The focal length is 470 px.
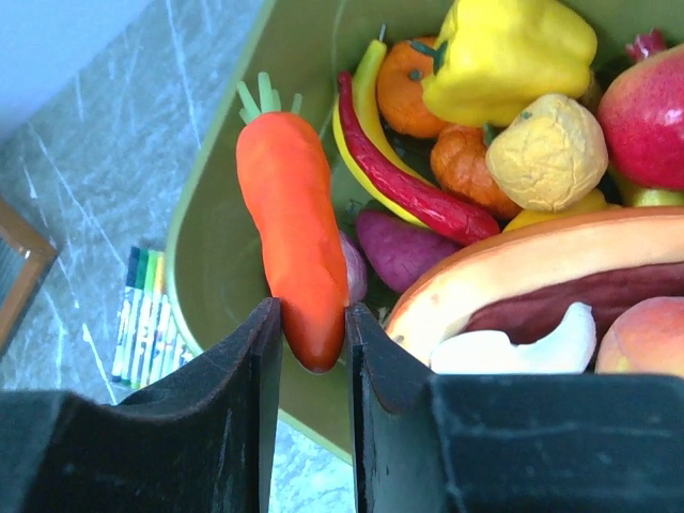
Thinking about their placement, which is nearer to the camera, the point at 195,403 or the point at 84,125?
the point at 195,403

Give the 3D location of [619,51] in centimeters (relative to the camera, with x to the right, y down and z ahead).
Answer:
(15.7, -11.6, 26.3)

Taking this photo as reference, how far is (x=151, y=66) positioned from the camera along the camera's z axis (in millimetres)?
505

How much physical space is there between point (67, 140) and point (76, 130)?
0.02 m

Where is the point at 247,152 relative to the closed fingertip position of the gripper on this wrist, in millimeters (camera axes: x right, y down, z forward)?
(-27, -57, 25)

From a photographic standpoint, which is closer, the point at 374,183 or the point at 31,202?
the point at 374,183

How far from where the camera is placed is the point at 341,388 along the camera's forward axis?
285 mm

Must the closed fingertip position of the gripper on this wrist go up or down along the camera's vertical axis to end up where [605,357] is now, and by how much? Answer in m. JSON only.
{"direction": "down", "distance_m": 0.028}

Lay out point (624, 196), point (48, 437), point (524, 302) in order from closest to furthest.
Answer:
point (48, 437)
point (524, 302)
point (624, 196)

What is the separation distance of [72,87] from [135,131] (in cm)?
12.3

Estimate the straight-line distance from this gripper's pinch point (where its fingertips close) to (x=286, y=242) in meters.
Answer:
0.03

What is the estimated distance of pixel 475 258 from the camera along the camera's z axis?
252 millimetres

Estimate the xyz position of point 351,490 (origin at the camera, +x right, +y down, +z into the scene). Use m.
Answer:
(0.007, 0.197, 0.391)

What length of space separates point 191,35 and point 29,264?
0.31 m

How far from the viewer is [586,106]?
0.26m

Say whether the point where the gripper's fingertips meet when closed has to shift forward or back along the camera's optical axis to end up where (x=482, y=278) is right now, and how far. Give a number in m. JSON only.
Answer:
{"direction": "forward", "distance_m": 0.103}

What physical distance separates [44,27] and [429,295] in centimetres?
50.3

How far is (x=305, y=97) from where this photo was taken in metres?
0.32

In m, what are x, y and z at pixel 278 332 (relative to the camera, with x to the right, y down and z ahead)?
(-0.018, 0.021, 0.130)

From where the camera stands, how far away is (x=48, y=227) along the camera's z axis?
0.54 metres

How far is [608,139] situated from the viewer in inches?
9.64

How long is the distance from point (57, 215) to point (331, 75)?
393 millimetres

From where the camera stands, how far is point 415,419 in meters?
0.04

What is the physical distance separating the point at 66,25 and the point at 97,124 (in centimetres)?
10.6

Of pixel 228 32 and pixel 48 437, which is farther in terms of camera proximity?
pixel 228 32

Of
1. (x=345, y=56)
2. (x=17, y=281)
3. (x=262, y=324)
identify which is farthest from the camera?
(x=17, y=281)

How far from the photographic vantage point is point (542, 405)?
0.03m
